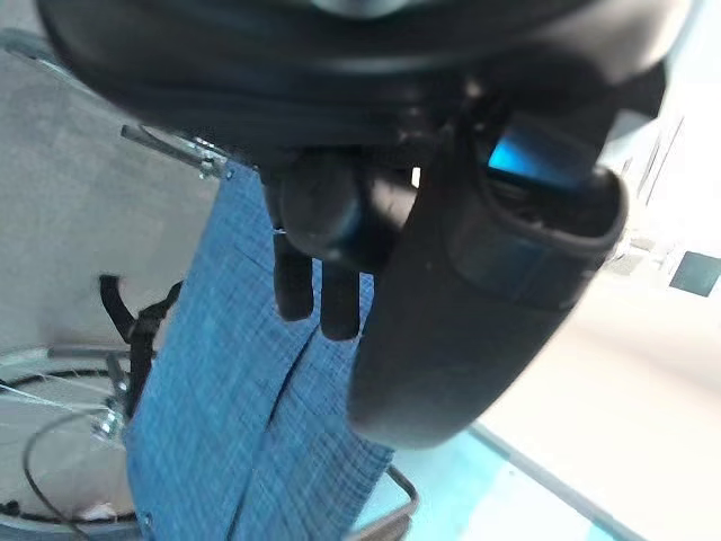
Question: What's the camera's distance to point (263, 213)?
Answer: 0.342 meters

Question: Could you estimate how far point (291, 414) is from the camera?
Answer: 0.259 meters

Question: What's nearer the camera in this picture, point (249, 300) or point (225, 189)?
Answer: point (249, 300)

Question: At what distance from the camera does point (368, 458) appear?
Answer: 0.207 meters

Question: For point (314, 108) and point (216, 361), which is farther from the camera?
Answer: point (216, 361)

